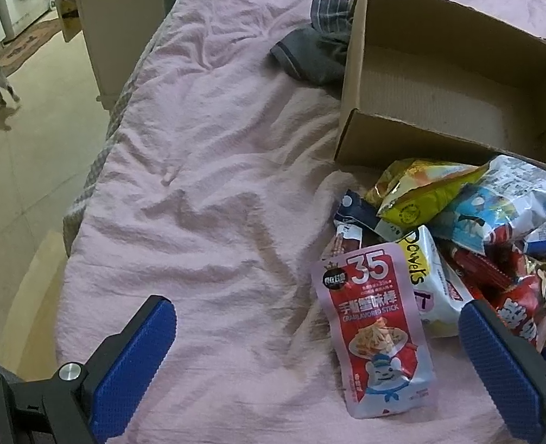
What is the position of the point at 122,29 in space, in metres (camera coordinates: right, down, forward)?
(-0.419, -0.498, 0.719)

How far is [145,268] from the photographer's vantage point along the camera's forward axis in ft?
0.76

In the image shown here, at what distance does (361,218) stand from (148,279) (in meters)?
0.17

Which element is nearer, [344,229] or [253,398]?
[253,398]

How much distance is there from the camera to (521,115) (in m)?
0.34

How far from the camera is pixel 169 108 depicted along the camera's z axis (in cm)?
34.9

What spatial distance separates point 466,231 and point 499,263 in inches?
1.62

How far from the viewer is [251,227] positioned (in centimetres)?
26.5

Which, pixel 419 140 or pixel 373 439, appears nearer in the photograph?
pixel 373 439

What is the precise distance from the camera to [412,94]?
346 mm

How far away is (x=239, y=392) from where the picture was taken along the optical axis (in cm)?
19.2

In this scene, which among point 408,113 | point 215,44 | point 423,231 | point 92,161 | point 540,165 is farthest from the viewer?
point 92,161

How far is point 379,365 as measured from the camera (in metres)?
0.18

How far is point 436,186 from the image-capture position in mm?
212

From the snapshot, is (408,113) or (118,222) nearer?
(118,222)

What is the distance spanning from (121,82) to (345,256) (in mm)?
964

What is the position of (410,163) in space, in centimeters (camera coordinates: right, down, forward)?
(10.9, -4.7, 25.0)

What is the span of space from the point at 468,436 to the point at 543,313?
0.341 feet

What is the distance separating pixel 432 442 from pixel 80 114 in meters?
1.35

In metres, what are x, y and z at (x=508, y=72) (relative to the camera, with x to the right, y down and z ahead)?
(0.304, -0.196, 0.325)

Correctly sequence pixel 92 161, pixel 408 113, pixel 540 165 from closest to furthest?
1. pixel 540 165
2. pixel 408 113
3. pixel 92 161

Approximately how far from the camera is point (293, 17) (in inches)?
19.46

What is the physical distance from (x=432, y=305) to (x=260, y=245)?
0.13 m
